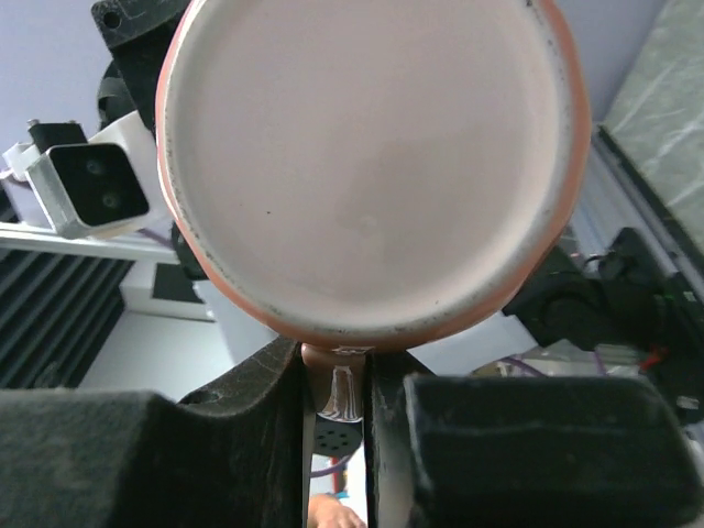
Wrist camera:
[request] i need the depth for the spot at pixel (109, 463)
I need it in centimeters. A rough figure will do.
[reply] 3 centimetres.
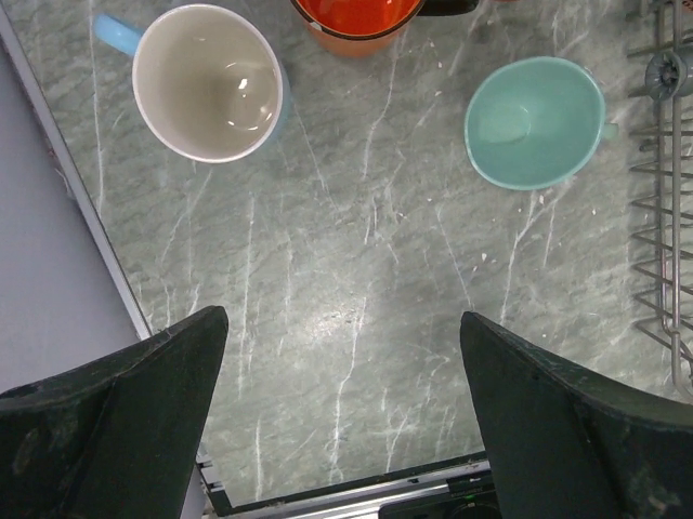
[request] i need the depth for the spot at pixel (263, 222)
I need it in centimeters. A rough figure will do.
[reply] 36 centimetres.
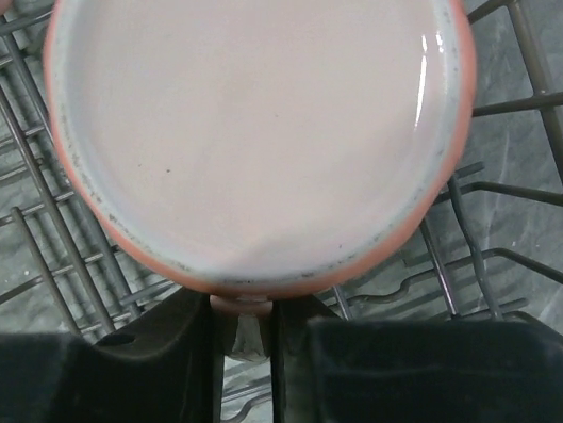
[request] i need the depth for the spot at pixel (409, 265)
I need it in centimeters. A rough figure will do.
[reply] 18 centimetres.
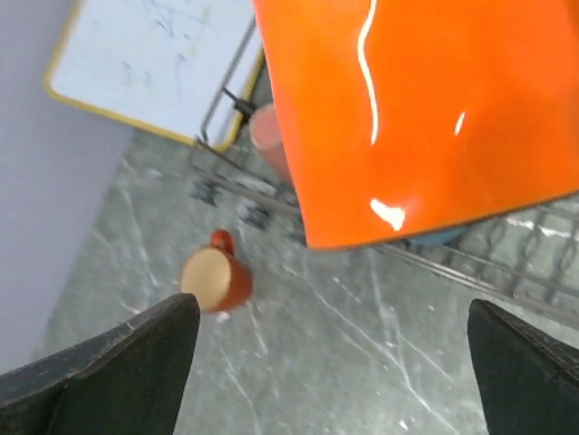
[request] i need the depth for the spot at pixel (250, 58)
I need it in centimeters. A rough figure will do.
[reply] 59 centimetres.
